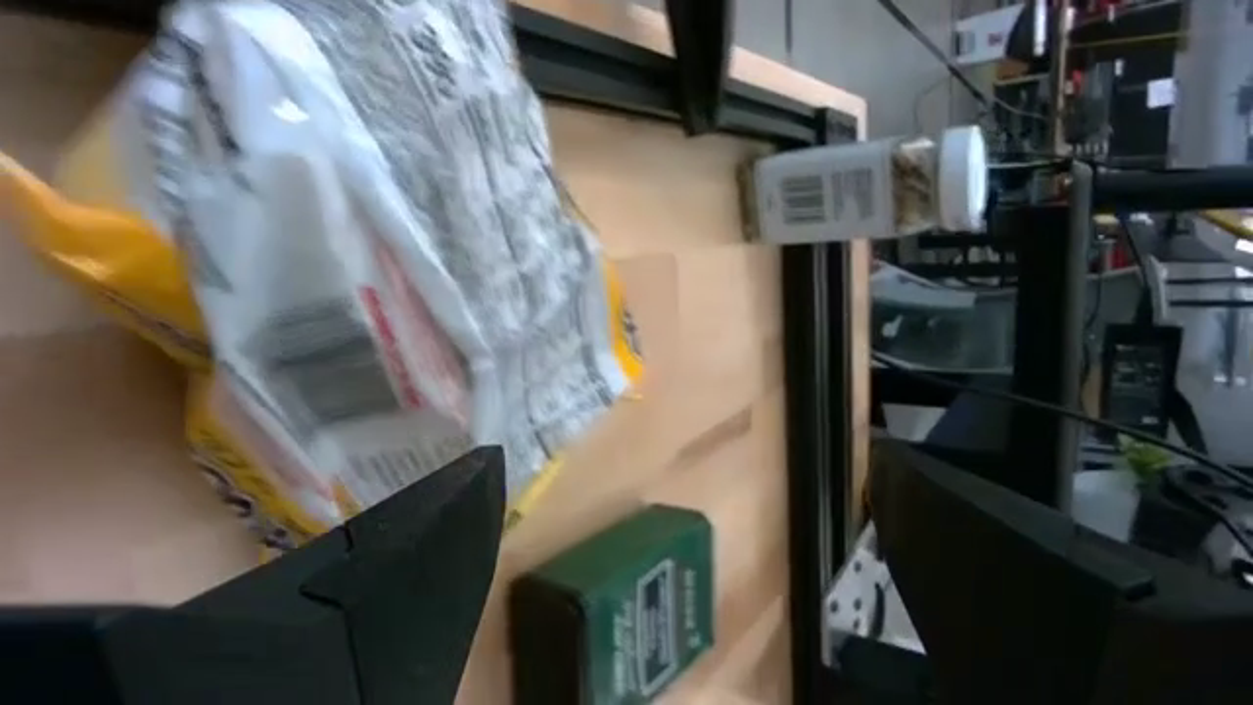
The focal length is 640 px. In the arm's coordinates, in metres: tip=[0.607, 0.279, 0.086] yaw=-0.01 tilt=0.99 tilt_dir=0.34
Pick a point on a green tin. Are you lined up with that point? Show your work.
Green tin: pixel (627, 608)
Where the gripper would land, going straight down: (488, 440)
Error right in the picture: about 0.072 m
Error up in the picture: about -0.068 m
Picture right, in the arm's axes = (cos(yaw), sin(yaw)) = (cos(-0.01), sin(-0.01)) = (1.000, -0.010)
Picture up, in the arm's axes = (-sin(yaw), cos(yaw)) = (0.010, 1.000)
Move = error right * picture right + error up * picture up = 0.072 * (1.000, -0.010) + (-0.068) * (0.010, 1.000) = (0.071, -0.069) m
Target = tip + move = (0.607, 0.279) + (0.071, -0.069) = (0.678, 0.210) m
Length of the move = sqrt(0.071^2 + (-0.069)^2) = 0.099 m
Lined up (within 0.02 m)? 0.099 >= 0.02, so no
